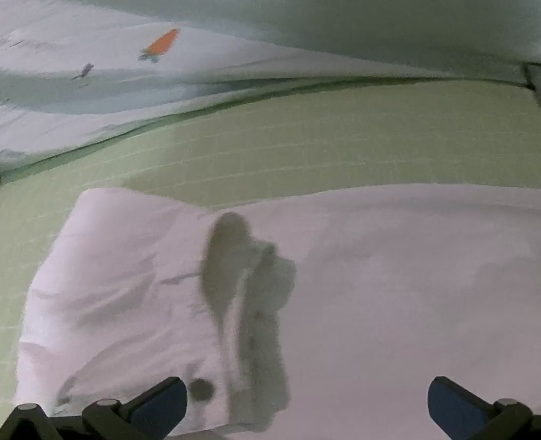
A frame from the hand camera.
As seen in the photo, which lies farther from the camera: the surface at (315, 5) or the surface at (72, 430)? the surface at (315, 5)
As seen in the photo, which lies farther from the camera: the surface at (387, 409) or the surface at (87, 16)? the surface at (87, 16)
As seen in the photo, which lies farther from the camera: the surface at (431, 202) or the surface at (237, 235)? the surface at (431, 202)
